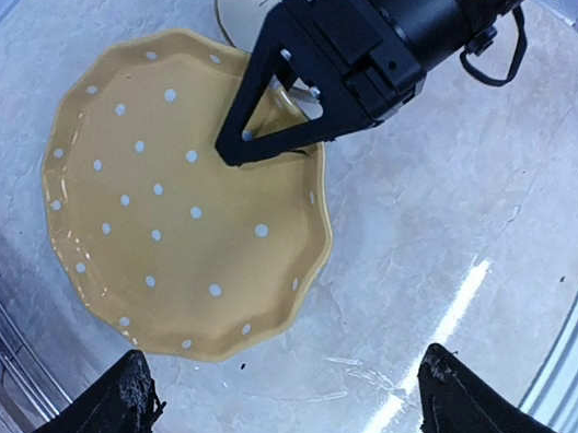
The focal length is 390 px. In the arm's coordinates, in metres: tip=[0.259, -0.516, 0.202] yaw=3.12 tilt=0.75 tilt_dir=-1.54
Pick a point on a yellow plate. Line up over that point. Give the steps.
Yellow plate: at (194, 253)
Where the gripper would land: (292, 329)
Error right in the image: about -0.055 m
Error up in the image: about 0.043 m
Image right, in the arm's axes = (cos(yaw), sin(yaw)) = (cos(3.12), sin(3.12)) = (-1.000, 0.022)
Image up, in the arm's axes = (-sin(yaw), cos(yaw)) = (-0.022, -1.000)
Move = error right * image right + error up * image up = -0.055 * (-1.000, 0.022) + 0.043 * (-0.022, -1.000) = (0.054, -0.044) m
Target = tip + move = (0.259, -0.516) + (0.054, -0.044) = (0.313, -0.560) m
Length of the move = sqrt(0.054^2 + (-0.044)^2) = 0.070 m
Lined up before the move (within 0.02 m)? 0.070 >= 0.02, so no
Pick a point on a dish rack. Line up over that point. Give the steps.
Dish rack: at (29, 395)
Where the gripper would land: (292, 329)
Error right in the image: about -0.246 m
Error up in the image: about -0.091 m
Image right, in the arm's axes = (cos(yaw), sin(yaw)) = (cos(3.12), sin(3.12)) = (-1.000, 0.022)
Image up, in the arm's axes = (-sin(yaw), cos(yaw)) = (-0.022, -1.000)
Move = error right * image right + error up * image up = -0.246 * (-1.000, 0.022) + (-0.091) * (-0.022, -1.000) = (0.248, 0.086) m
Target = tip + move = (0.259, -0.516) + (0.248, 0.086) = (0.507, -0.430) m
Length of the move = sqrt(0.248^2 + 0.086^2) = 0.262 m
Lined up before the move (within 0.02 m)? 0.262 >= 0.02, so no
